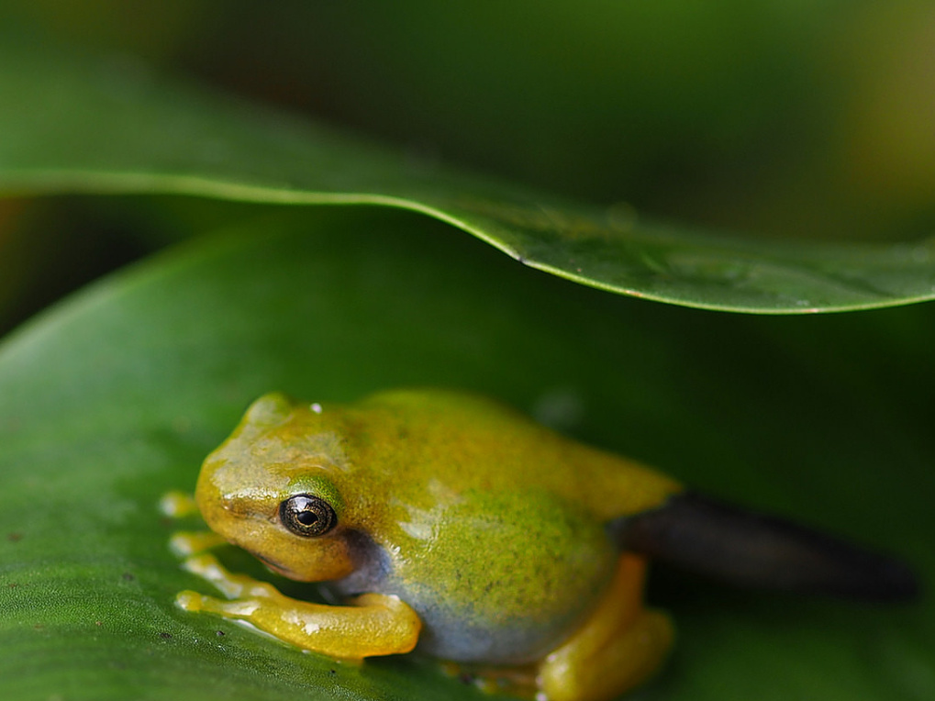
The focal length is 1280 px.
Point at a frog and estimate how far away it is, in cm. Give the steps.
Pixel: (480, 541)
Opposite edges: (162, 505), (913, 595)
Apparent size = √((913 - 162)² + (595 - 505)²) = 756 px
Actual size ≈ 2.3 cm
Depth = focal length · actual size / apparent size = 1280 · 2.3 / 756 = 3.9 cm
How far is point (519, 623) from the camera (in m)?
0.040
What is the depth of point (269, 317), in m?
0.039
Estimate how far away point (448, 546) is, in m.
0.039
